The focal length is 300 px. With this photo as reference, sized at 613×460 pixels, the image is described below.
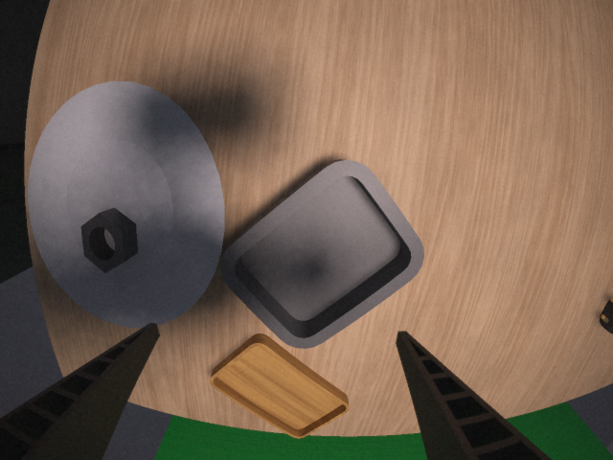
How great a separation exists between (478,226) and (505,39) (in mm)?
128

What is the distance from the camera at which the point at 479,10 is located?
0.440 feet

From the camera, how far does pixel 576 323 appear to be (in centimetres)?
19.5

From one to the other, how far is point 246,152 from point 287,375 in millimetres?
147

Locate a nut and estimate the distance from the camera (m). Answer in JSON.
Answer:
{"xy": [100, 244], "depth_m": 0.157}

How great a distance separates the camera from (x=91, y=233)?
0.482 feet

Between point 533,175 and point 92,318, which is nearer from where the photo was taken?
point 533,175

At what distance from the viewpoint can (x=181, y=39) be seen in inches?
5.49

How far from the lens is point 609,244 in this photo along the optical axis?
176 mm

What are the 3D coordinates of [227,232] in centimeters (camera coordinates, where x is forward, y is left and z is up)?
(16.8, 4.5, -0.1)

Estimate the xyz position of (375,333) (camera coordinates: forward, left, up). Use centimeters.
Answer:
(18.6, -4.6, -6.8)

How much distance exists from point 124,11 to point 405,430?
0.385m

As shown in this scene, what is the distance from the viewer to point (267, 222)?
0.145 metres

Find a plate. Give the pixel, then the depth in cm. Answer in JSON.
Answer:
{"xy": [143, 181], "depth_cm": 15.6}

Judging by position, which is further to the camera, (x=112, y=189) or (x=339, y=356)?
(x=339, y=356)

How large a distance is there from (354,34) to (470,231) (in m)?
0.137

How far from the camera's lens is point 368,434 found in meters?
0.214

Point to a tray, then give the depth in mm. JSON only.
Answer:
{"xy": [323, 255], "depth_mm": 169}

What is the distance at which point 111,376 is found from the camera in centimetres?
6.2
